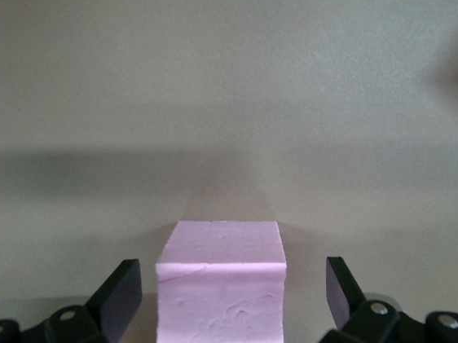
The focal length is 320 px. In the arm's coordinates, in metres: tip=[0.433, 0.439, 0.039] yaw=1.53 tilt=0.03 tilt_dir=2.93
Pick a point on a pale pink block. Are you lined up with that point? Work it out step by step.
Pale pink block: pixel (219, 286)
Spot straight below the gripper: (233, 263)
Error right in the picture ≈ -0.005 m
Error up in the picture ≈ 0.000 m
Picture right, in the arm's axes = (cos(yaw), sin(yaw)) = (cos(1.53), sin(1.53)) = (0.041, 0.999)
Picture up, in the arm's axes = (-sin(yaw), cos(yaw)) = (-0.999, 0.041)
Move = error right × picture right + error up × picture up = -0.005 × (0.041, 0.999) + 0.000 × (-0.999, 0.041) = (0.000, -0.005) m
Target = tip + move = (0.433, 0.439) + (0.000, -0.005) = (0.433, 0.434) m
Distance to move = √(0.000² + (-0.005)²) = 0.005 m
Lined up (within 0.02 m)? 0.005 < 0.02, so yes
